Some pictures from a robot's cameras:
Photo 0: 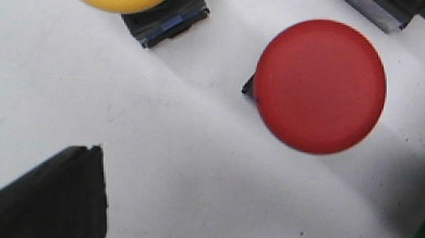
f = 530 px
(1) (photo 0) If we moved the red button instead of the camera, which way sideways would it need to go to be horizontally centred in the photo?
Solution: left
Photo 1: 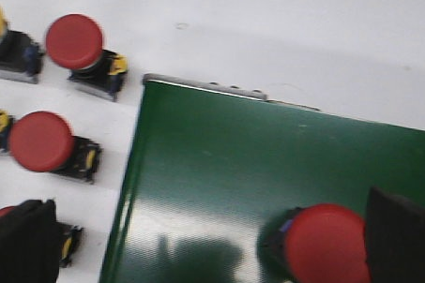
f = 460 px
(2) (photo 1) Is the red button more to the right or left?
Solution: left
